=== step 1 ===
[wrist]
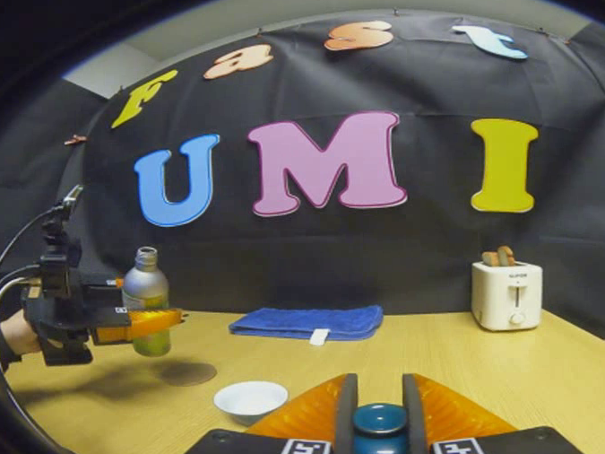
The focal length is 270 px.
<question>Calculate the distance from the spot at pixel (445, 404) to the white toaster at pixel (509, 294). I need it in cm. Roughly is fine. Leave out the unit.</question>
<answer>42</answer>
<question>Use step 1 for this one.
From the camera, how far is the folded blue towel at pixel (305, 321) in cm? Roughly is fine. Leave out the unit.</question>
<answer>59</answer>
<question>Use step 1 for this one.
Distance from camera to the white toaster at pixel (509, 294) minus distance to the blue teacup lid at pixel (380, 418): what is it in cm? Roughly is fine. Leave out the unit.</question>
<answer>28</answer>
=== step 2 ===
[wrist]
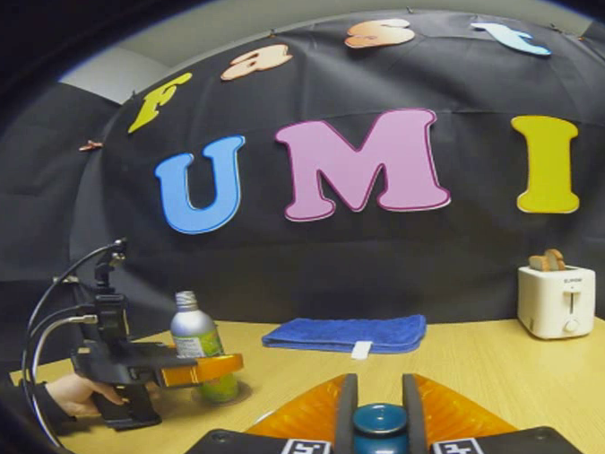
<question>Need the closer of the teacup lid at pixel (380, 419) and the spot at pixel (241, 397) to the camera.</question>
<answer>teacup lid at pixel (380, 419)</answer>
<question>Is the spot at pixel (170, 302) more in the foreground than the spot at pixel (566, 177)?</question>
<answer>No</answer>
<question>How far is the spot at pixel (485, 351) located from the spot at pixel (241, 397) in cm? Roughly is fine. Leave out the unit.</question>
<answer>42</answer>
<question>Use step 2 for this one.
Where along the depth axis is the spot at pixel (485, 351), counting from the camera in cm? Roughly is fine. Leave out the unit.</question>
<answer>34</answer>
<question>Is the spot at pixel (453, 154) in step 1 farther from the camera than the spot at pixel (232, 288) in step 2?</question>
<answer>No</answer>
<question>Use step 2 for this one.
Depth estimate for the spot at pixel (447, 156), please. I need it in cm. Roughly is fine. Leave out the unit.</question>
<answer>48</answer>
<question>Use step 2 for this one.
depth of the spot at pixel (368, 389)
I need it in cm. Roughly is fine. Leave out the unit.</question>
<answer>30</answer>
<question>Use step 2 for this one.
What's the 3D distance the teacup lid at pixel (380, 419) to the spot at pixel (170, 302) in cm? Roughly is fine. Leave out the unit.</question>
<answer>84</answer>
